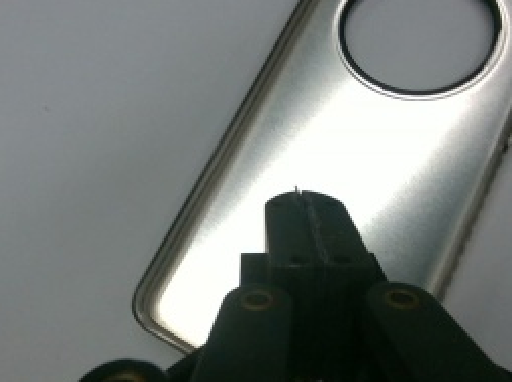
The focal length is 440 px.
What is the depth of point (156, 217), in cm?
14.8
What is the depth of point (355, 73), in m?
0.154
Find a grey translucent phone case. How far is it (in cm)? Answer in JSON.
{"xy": [379, 144], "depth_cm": 14.5}
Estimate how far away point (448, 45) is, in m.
0.153
